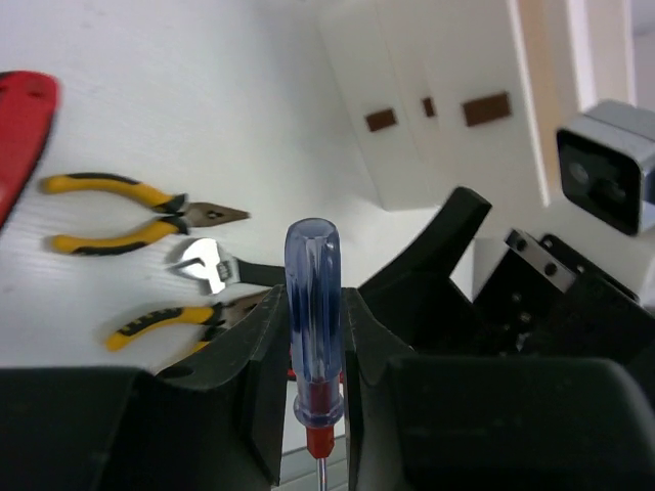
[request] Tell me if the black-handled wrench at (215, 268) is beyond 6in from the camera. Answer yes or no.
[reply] yes
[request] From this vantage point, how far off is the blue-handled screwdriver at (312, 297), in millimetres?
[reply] Its depth is about 130mm.
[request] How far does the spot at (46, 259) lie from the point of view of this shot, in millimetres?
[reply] About 253mm.
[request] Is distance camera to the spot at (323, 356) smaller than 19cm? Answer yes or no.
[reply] yes
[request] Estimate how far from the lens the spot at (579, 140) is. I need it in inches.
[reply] The depth is 6in.
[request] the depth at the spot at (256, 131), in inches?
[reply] 15in, roughly.
